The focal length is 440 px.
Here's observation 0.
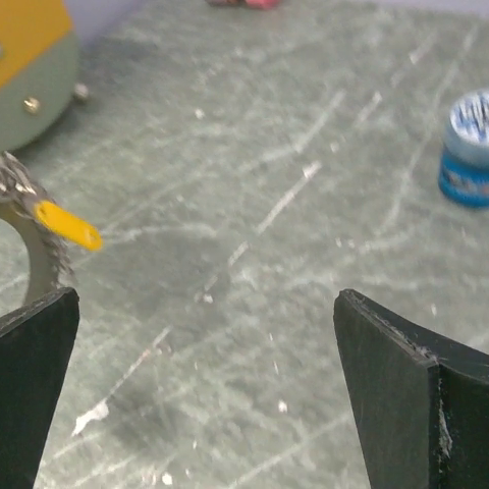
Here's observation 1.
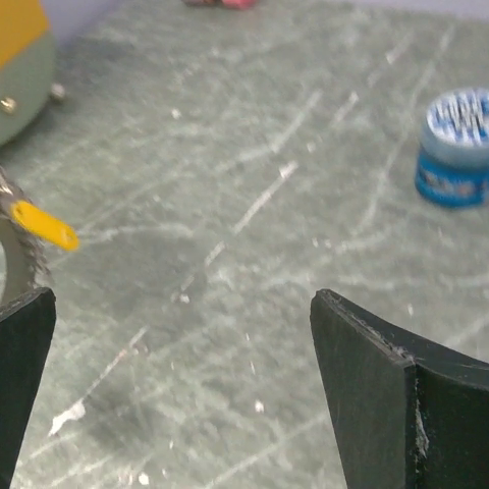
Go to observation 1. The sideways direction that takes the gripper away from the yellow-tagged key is right.
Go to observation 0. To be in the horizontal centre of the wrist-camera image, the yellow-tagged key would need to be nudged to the right.
